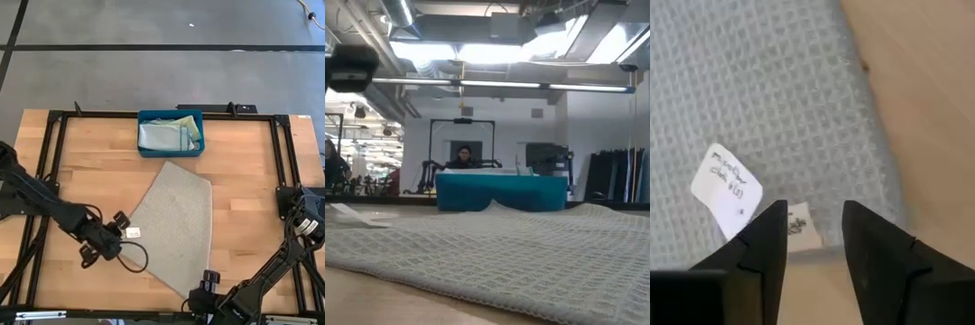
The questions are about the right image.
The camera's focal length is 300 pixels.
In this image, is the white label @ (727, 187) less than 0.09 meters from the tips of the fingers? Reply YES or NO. YES.
